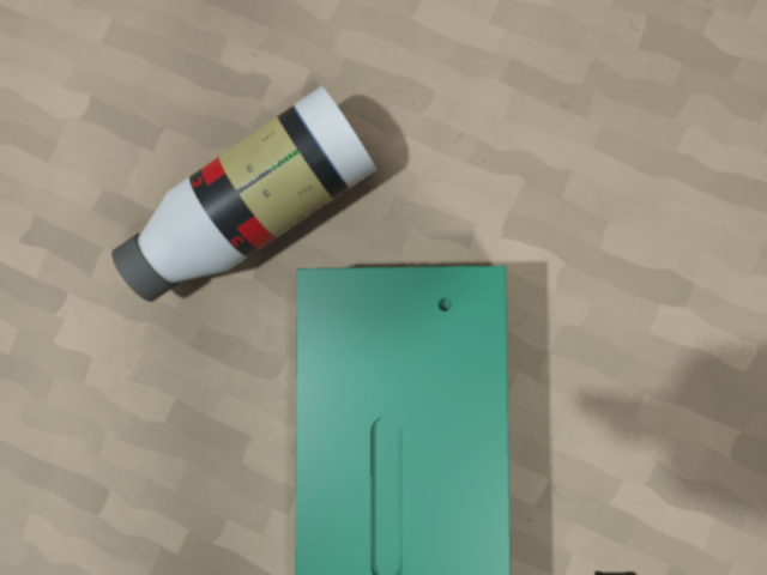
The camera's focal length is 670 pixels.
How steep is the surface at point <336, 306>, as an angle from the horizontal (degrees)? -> 0
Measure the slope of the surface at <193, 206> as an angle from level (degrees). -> 8
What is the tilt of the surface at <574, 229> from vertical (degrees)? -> 90
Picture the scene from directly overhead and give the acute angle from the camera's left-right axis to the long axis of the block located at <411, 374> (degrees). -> 90
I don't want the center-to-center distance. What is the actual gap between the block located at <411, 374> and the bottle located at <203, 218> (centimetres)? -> 2
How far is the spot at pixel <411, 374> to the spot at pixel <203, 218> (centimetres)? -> 11
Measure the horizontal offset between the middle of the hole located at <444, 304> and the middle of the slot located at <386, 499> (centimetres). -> 8
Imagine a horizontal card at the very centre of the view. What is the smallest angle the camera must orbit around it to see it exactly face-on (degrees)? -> 7
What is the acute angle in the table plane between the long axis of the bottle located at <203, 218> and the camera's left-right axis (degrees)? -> 33
